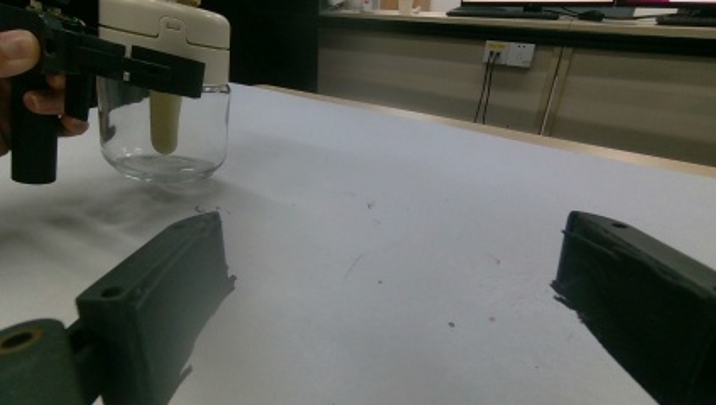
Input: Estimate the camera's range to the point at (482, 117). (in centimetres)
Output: About 151.6 cm
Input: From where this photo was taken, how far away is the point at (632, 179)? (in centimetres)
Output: About 33.9 cm
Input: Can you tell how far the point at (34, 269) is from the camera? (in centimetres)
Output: About 22.0 cm
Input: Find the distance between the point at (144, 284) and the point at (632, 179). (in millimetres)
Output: About 404 mm
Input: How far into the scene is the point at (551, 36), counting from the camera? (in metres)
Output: About 1.285 m
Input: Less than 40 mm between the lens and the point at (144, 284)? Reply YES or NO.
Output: NO
